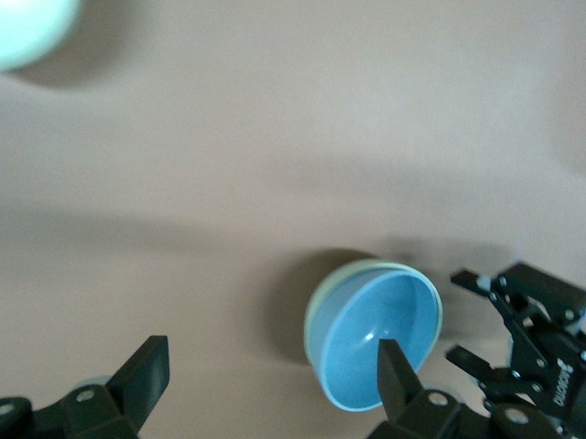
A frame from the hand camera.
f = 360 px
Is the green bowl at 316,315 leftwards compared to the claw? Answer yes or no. No.
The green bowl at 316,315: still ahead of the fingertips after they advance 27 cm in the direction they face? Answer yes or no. No.
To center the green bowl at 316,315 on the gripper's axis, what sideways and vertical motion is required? Right by 2.8 cm, down by 3.3 cm.
